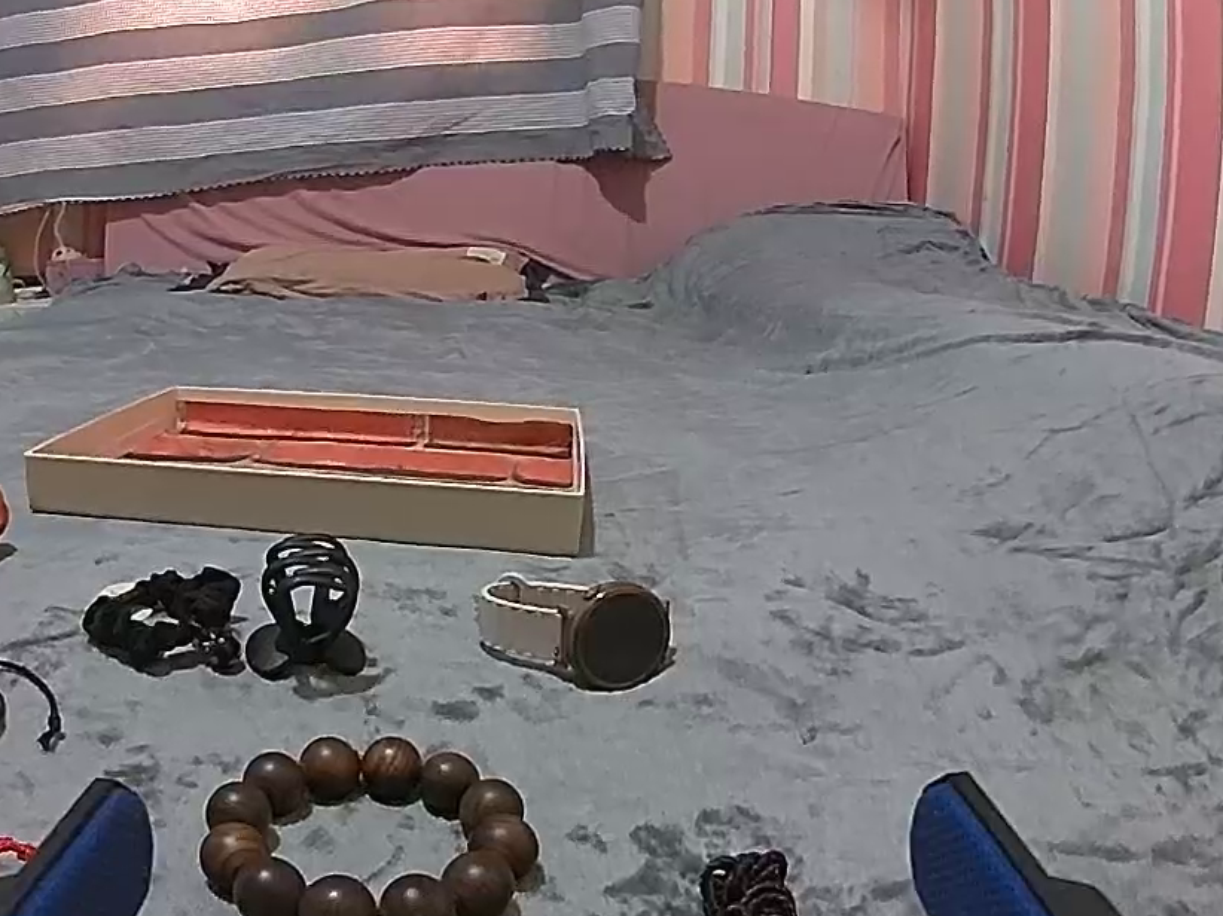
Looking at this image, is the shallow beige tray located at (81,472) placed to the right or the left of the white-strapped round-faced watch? left
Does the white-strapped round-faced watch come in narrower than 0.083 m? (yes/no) yes
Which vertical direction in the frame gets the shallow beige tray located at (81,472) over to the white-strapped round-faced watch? down
